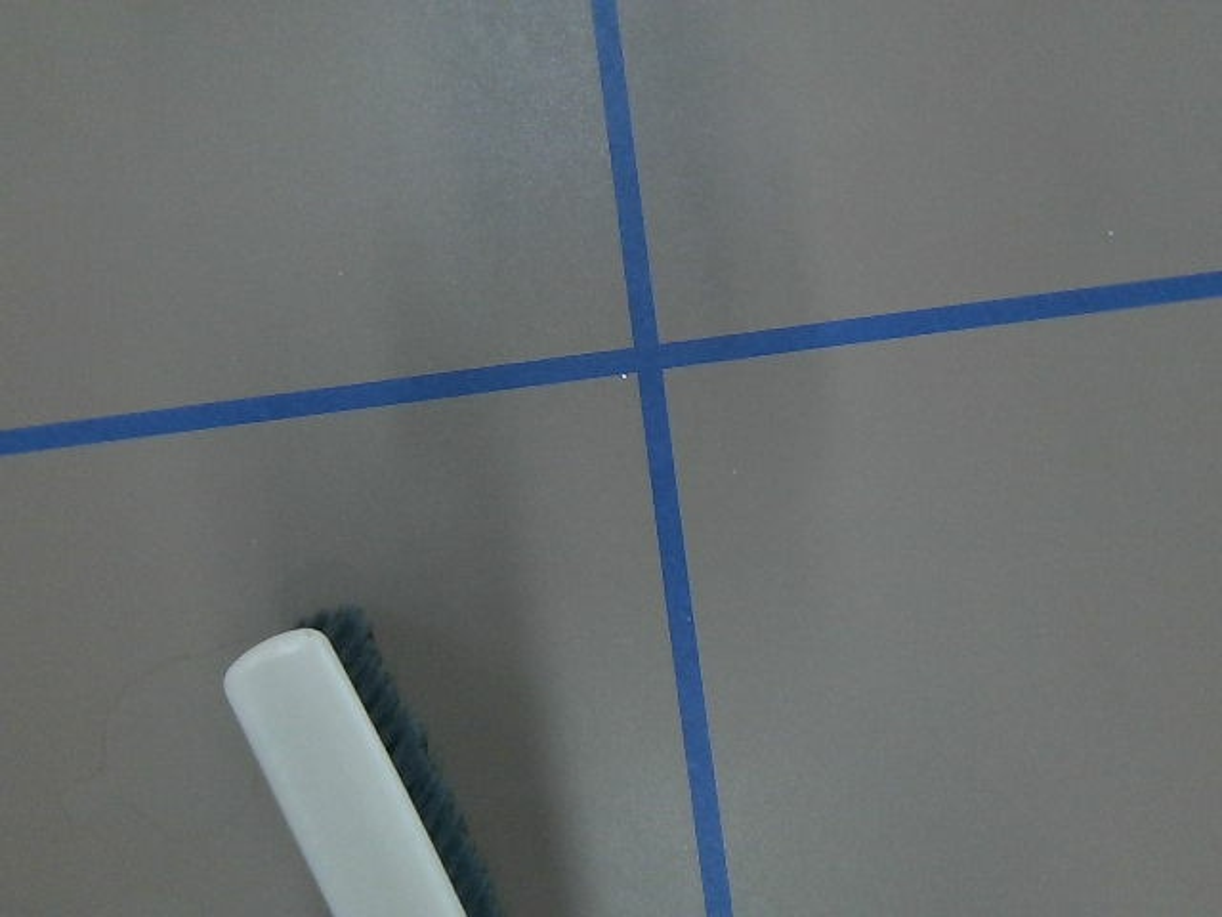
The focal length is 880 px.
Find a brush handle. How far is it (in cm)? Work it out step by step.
Pixel: (340, 793)
Endpoints: (286, 817), (392, 764)
Size in pixels = sqrt((392 - 286)^2 + (817 - 764)^2) = 119 px
True size: about 3.8 cm
Depth = focal length * true size / size in pixels = 880 * 3.8 / 119 = 28.1 cm
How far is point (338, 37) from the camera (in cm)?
34.9
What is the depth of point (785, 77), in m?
0.346
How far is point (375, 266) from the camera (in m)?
0.345
